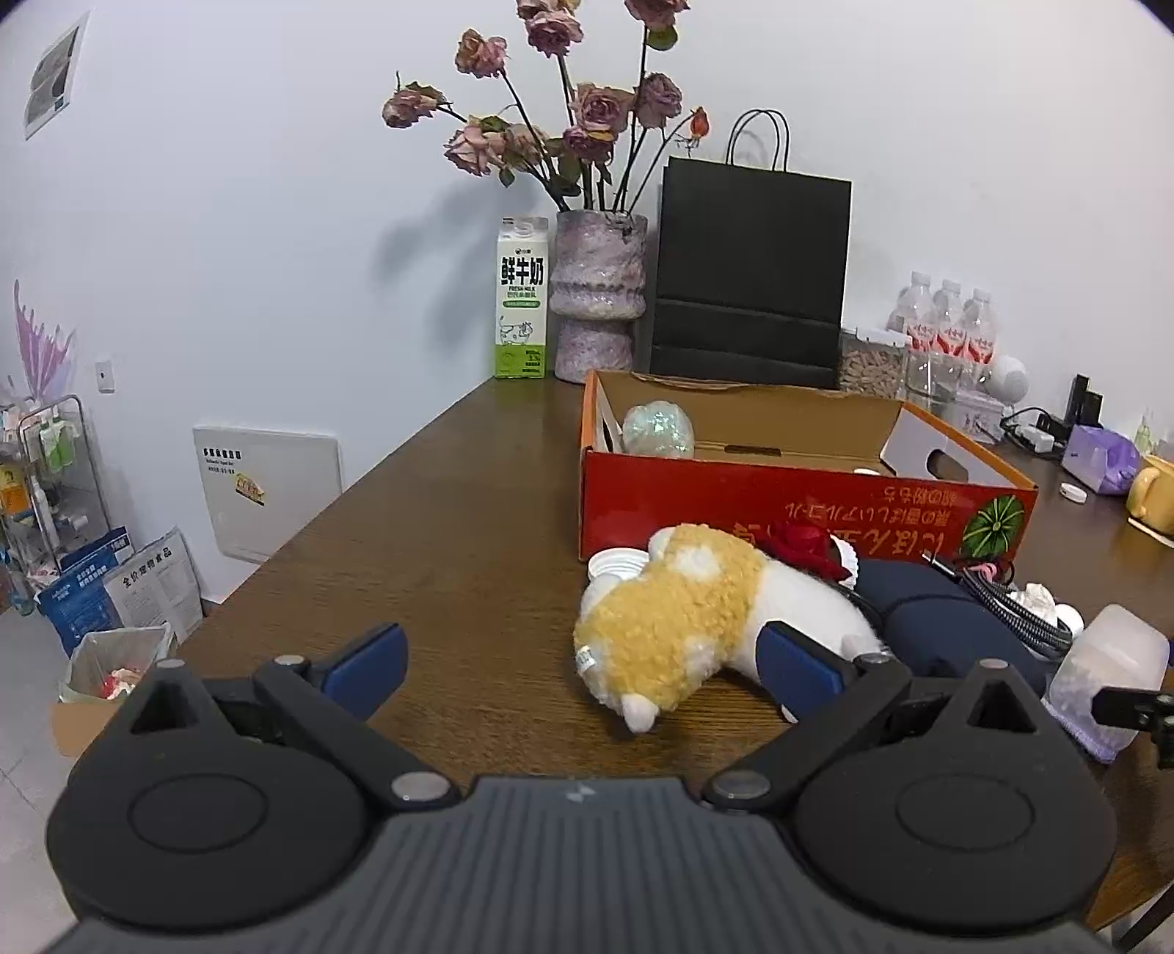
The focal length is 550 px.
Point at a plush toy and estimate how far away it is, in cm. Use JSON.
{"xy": [686, 616], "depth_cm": 21.1}
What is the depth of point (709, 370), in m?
0.72
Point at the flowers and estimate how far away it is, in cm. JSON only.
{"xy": [602, 110], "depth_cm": 52.0}
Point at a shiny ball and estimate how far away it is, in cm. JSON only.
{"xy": [658, 430], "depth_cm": 44.8}
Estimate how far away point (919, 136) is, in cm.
61.2
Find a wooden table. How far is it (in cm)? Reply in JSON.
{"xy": [439, 514], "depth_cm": 38.7}
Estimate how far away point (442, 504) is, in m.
0.40
